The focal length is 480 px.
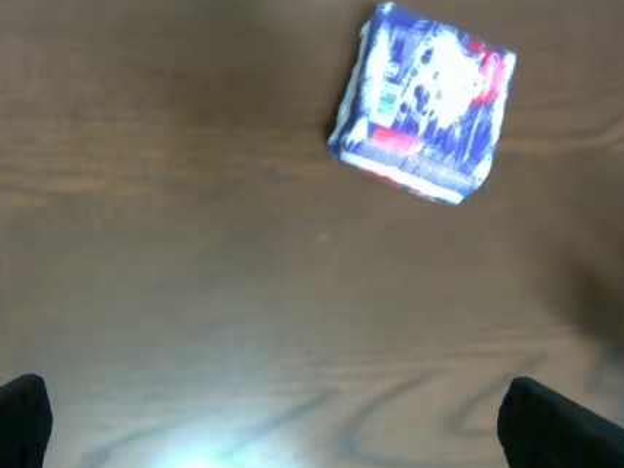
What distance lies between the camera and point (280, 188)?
15.85 inches

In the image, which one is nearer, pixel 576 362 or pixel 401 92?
pixel 401 92

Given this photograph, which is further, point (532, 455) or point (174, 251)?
point (174, 251)

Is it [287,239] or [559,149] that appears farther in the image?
[559,149]

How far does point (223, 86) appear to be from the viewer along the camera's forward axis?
40.4cm

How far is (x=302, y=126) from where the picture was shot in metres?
0.415

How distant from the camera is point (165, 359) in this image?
0.363 meters

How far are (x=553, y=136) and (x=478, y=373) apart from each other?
235 millimetres

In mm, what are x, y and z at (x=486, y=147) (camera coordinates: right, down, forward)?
(136, -68, 385)

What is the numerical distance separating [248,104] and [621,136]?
0.364m

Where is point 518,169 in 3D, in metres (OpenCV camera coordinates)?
(0.190, -0.059, 0.455)

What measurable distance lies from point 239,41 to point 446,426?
0.375 meters

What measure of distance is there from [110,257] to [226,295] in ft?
0.320

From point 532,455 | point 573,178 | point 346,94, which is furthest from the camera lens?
point 573,178

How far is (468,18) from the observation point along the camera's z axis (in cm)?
46.7

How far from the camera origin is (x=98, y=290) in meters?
0.359

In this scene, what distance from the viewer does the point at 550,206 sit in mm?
456

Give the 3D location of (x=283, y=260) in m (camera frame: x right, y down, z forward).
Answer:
(-0.024, 0.022, 0.395)

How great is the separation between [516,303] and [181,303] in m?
0.292

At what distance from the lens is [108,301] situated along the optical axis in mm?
360

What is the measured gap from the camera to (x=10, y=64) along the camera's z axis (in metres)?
0.367

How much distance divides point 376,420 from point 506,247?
7.57 inches

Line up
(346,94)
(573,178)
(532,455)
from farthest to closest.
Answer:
1. (573,178)
2. (346,94)
3. (532,455)
